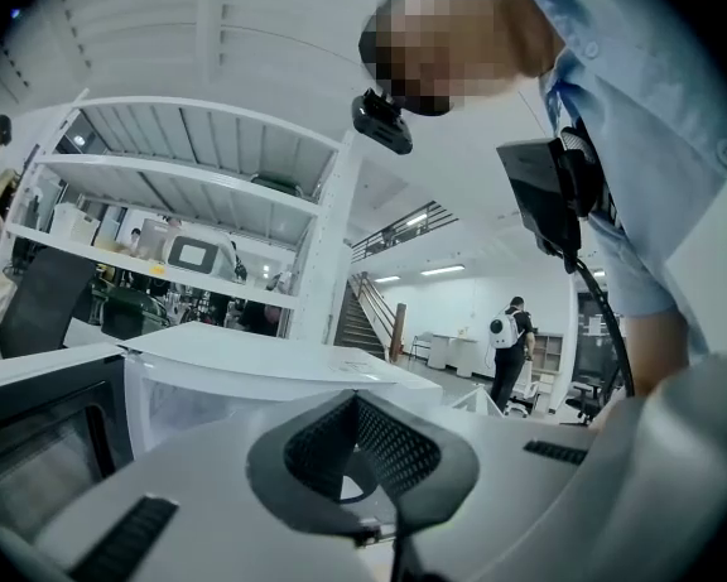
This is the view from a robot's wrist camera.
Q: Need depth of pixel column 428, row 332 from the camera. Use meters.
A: 4.547 m
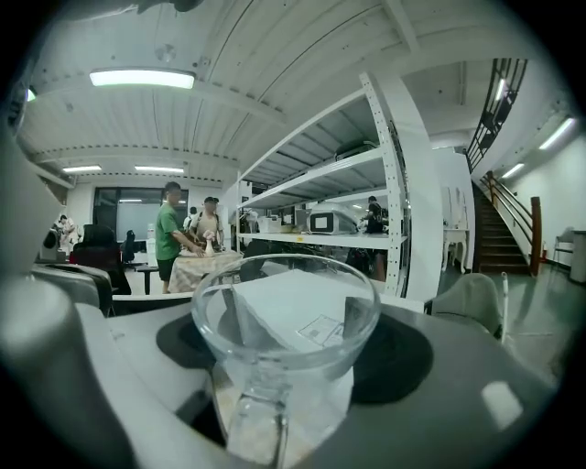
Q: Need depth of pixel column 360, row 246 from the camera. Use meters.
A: 0.627 m
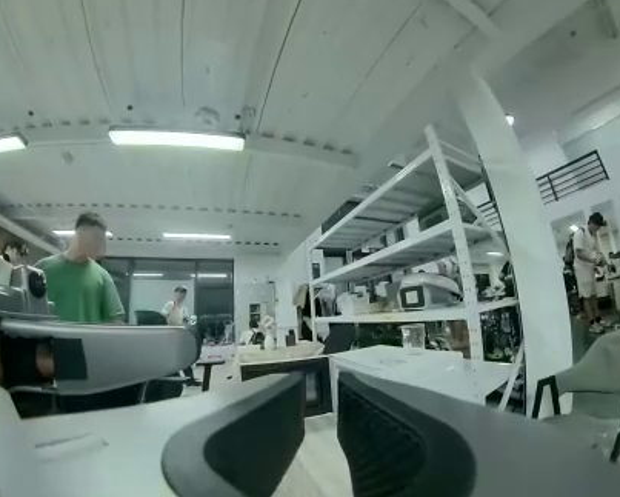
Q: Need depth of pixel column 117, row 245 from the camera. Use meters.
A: 4.722 m
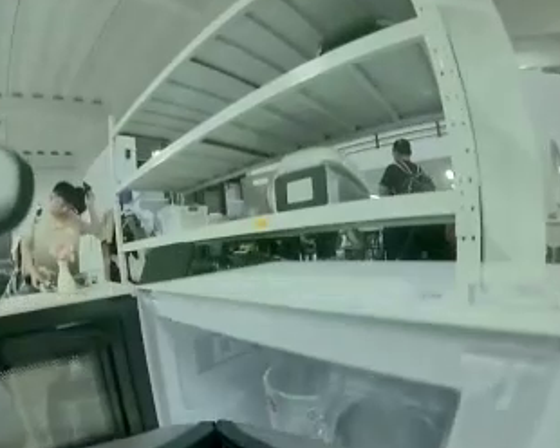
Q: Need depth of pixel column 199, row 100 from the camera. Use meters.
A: 1.624 m
